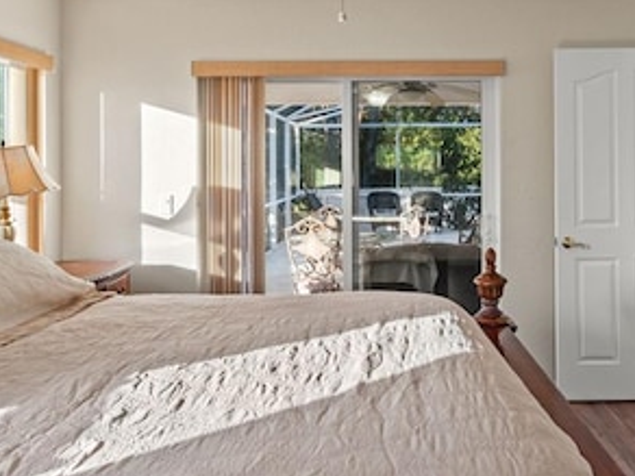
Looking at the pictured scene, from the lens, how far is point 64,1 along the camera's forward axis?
402 centimetres

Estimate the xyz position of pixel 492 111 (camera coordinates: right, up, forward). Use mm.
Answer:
(1076, 773, 3979)

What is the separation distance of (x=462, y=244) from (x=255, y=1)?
1923 millimetres

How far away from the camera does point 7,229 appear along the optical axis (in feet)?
11.2

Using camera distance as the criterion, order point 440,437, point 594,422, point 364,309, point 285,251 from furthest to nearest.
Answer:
point 285,251
point 594,422
point 364,309
point 440,437

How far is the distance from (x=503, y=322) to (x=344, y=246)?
194 centimetres

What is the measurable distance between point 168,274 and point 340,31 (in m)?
1.76

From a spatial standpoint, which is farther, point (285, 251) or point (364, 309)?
point (285, 251)

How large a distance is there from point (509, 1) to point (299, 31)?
4.19 ft

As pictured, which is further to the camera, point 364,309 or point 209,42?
point 209,42

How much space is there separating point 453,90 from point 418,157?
1.53ft

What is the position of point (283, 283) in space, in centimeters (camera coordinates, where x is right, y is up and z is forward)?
(-19, -27, 429)

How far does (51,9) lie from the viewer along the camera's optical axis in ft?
12.8

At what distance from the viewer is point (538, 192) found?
154 inches

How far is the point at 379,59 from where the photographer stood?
391cm

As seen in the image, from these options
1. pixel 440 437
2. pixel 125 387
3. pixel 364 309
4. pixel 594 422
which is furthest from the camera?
pixel 594 422

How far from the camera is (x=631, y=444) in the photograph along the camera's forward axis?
3.27 m

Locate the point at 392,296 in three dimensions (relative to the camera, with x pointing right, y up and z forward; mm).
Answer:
(277, -206, 2429)

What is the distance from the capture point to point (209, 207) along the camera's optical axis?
4106 millimetres

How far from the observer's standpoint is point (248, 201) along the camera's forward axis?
13.5 ft

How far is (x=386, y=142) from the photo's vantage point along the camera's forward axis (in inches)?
162

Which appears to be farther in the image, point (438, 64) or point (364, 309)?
point (438, 64)

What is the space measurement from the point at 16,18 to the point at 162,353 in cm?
251
